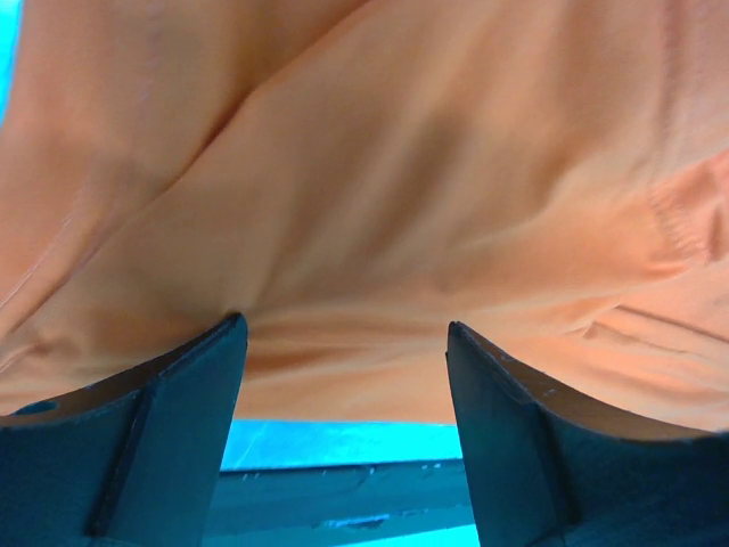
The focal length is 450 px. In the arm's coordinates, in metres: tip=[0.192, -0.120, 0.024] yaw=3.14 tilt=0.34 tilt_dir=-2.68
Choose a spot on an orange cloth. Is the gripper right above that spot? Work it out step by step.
Orange cloth: pixel (358, 173)
Going straight down, the gripper lands at: (336, 304)
Offset right in the picture ≈ 0.009 m
Offset up in the picture ≈ 0.048 m
Picture right, in the arm's axes = (cos(yaw), sin(yaw)) = (cos(3.14), sin(3.14)) = (-1.000, 0.002)
Picture up, in the arm's axes = (-sin(yaw), cos(yaw)) = (-0.002, -1.000)
Move = offset right × picture right + offset up × picture up = 0.009 × (-1.000, 0.002) + 0.048 × (-0.002, -1.000) = (-0.009, -0.048) m
New position = tip + move = (0.192, -0.120) + (-0.009, -0.048) = (0.183, -0.168) m
Length of the move = √((-0.009)² + (-0.048)²) = 0.049 m
Lined up (within 0.02 m)? 0.049 ≥ 0.02, so no
